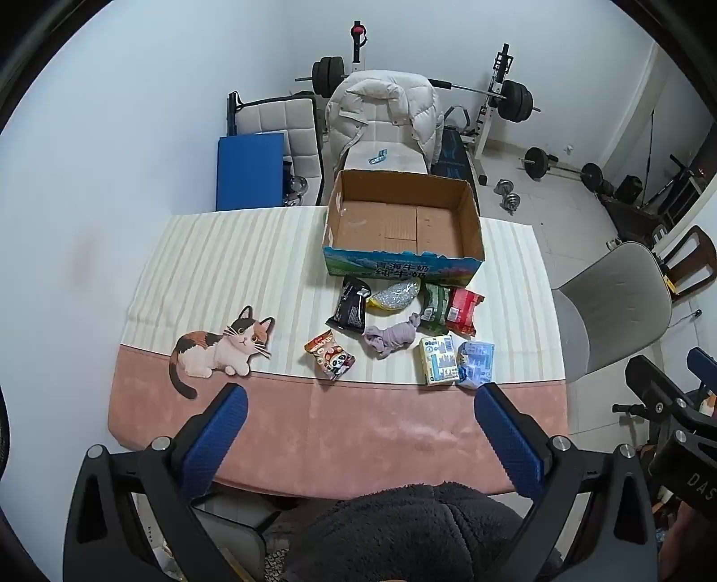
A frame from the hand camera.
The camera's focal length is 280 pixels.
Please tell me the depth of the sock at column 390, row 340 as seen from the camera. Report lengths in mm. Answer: I'd estimate 537 millimetres.
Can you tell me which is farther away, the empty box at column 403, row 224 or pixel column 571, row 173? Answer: Pixel column 571, row 173, I'd say.
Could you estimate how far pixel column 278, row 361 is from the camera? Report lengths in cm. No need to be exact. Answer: Estimated at 55 centimetres.
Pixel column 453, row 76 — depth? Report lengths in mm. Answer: Maybe 1469 millimetres.
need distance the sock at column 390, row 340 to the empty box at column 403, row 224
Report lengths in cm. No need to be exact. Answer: Around 32 centimetres.
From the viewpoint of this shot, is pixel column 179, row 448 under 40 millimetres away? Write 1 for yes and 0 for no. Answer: 0
